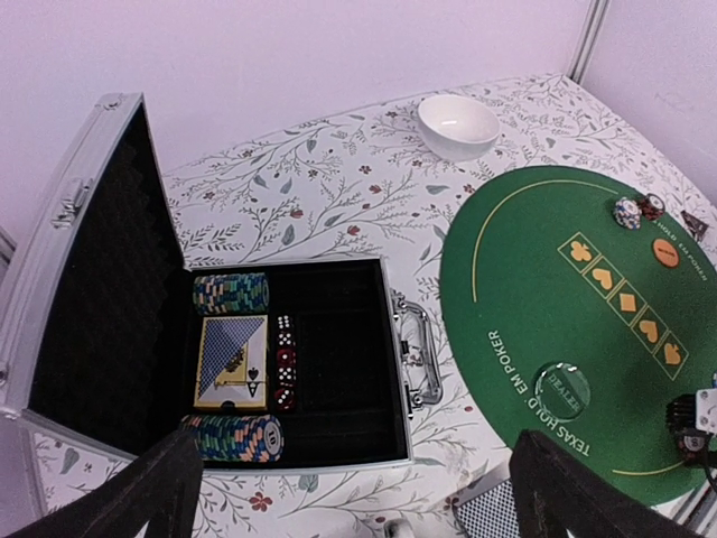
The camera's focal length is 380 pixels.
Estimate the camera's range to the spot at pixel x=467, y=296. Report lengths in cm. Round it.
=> 39 cm
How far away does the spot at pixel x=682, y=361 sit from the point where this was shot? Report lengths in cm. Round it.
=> 34 cm
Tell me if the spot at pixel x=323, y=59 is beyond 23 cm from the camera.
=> yes
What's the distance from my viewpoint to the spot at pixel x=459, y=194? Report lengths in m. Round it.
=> 0.48 m
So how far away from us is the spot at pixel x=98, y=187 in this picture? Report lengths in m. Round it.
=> 0.16 m
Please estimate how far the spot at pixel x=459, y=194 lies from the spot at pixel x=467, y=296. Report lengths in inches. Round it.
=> 6 in
